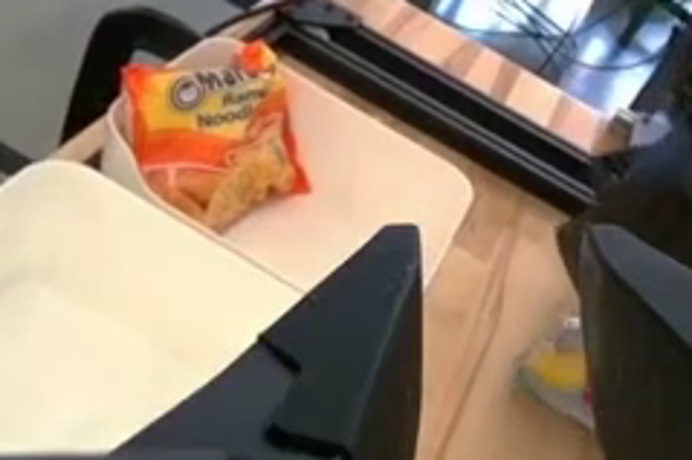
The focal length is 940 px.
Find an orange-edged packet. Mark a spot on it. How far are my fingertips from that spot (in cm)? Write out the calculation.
Where the fingertips would meet: at (501, 271), depth ≈ 11.0 cm
Orange-edged packet: at (209, 114), depth ≈ 53.5 cm
Forward = object depth - fingertip depth = 53.5 - 11.0 = 42.5 cm
Right of the fingertips ≈ -12.6 cm
Down from the fingertips ≈ -1.5 cm
Total distance = √(forward² + right² + down²) = √(42.5² + (-12.6)² + (-1.5)²) = 44.4 cm
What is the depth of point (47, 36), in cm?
205.5
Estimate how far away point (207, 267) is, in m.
0.47
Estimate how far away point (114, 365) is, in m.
0.47
